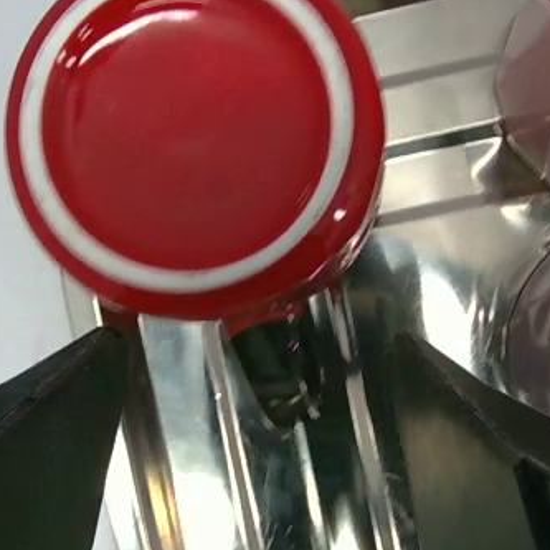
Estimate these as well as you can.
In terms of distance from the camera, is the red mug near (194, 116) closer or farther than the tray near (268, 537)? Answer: closer
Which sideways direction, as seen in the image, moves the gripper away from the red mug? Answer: right
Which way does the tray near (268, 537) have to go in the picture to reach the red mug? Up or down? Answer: up
